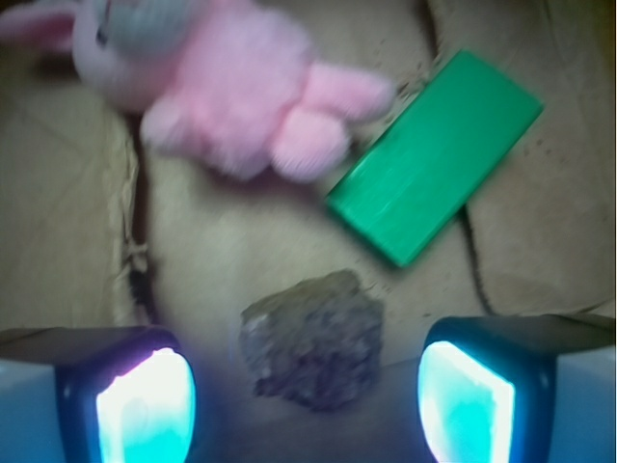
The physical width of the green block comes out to 28 millimeters.
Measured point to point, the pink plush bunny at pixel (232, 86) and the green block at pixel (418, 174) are 53 millimeters apart.
